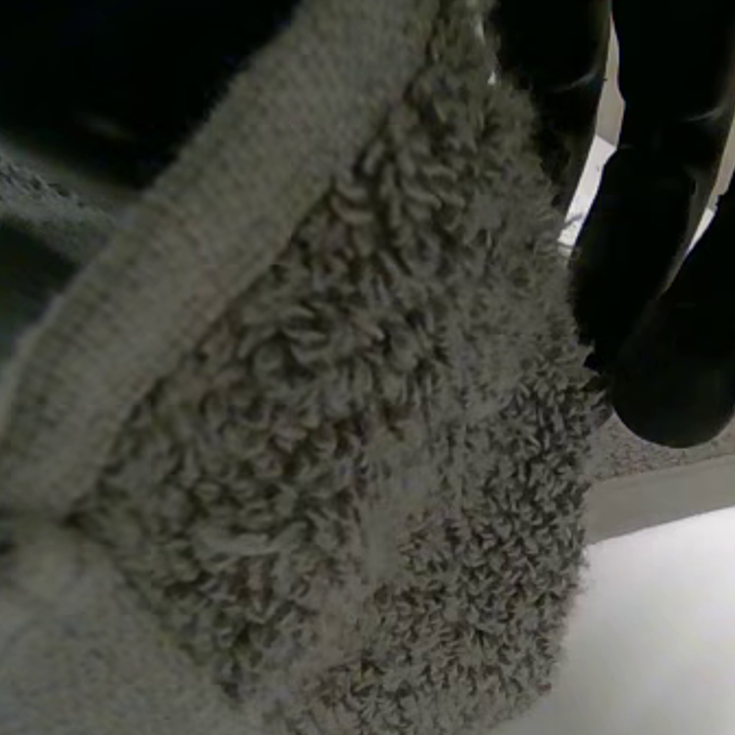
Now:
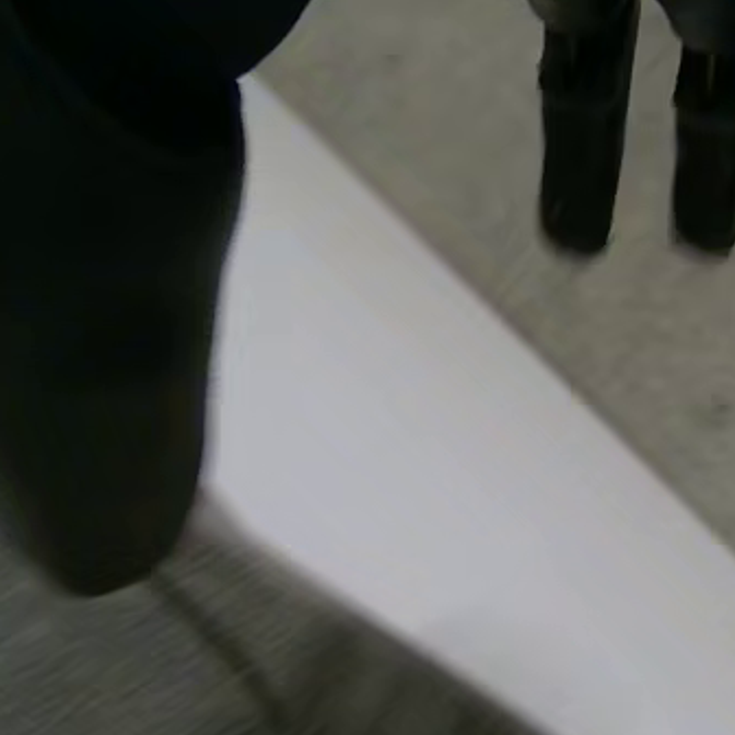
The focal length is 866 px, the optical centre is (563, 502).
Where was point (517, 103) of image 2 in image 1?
out of view
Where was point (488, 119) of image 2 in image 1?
out of view
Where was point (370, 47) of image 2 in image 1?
out of view
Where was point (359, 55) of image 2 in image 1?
out of view
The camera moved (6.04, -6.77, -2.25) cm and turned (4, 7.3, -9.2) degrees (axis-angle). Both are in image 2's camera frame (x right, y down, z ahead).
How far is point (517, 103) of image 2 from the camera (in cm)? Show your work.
Match in image 1: out of view, so can't triangulate
Depth ≈ 70.7 cm
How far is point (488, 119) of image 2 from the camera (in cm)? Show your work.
Match in image 1: out of view, so can't triangulate
Depth ≈ 72.1 cm
